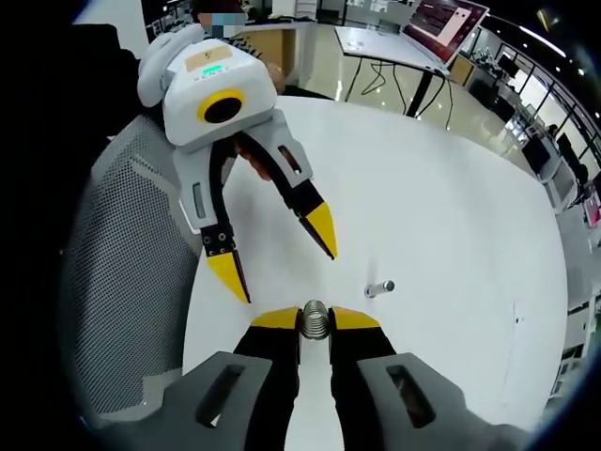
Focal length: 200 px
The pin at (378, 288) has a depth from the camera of 191 millimetres.
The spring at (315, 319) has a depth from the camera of 102 millimetres.
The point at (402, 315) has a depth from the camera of 215 millimetres.
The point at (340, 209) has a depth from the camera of 278 millimetres.
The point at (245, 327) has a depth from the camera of 203 millimetres.
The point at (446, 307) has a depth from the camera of 217 millimetres.
